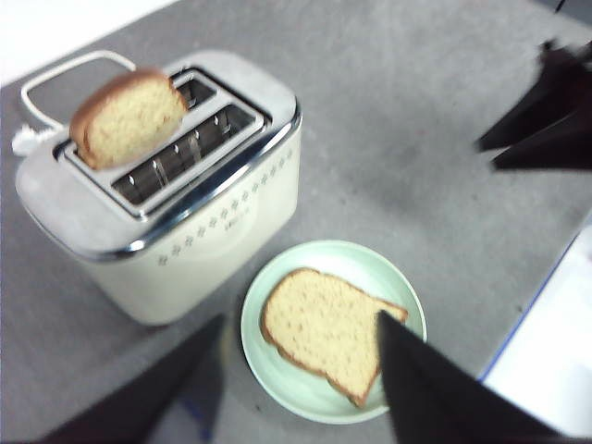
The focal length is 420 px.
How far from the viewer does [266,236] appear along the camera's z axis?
508mm

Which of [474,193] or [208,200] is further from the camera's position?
[474,193]

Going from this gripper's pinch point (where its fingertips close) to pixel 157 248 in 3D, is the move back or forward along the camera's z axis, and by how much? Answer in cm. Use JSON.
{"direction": "forward", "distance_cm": 21.5}

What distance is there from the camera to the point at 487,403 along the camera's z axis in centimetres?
7.5

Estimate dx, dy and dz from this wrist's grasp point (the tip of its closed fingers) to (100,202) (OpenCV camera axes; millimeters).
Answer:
(-165, -46, 218)

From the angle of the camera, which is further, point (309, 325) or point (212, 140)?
point (309, 325)

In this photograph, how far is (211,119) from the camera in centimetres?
40.9

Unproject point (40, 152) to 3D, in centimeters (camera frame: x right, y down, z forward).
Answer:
(-22.8, -6.1, 36.7)

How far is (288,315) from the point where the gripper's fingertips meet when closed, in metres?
0.349

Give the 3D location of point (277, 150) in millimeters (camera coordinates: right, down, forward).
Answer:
(-24, -68, 394)

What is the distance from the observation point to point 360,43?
2.521ft

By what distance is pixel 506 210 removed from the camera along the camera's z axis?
58.2 centimetres

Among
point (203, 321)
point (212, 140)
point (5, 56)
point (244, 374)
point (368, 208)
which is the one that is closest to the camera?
point (212, 140)

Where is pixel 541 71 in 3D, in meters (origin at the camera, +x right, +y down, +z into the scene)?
(0.194, -0.123, 0.343)

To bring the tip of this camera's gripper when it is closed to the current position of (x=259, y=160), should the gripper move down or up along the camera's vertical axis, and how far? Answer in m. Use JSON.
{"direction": "up", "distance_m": 0.086}

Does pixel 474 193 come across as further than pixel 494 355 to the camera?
Yes

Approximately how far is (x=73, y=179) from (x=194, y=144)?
11.1 cm

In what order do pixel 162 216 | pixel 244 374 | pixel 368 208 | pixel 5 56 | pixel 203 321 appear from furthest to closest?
pixel 5 56 → pixel 368 208 → pixel 203 321 → pixel 244 374 → pixel 162 216

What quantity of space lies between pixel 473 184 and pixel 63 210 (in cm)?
51.1

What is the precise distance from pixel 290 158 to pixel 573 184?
44.4 cm

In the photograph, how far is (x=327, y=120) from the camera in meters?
0.658

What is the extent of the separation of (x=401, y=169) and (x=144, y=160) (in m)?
0.372

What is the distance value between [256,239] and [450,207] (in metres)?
0.277

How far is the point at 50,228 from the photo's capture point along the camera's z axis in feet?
1.086

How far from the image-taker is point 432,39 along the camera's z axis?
0.783 meters

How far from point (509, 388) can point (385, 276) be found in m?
0.177

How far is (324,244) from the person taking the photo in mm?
530
